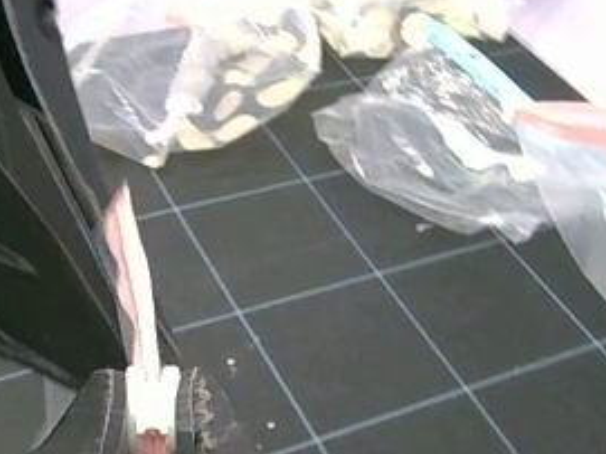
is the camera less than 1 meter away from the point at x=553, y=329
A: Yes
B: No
A
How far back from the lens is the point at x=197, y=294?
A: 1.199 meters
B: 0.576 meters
B
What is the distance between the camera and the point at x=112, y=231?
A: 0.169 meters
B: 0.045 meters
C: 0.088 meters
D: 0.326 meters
A
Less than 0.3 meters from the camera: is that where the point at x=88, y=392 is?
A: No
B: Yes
B
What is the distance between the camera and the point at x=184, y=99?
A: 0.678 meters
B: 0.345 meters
A
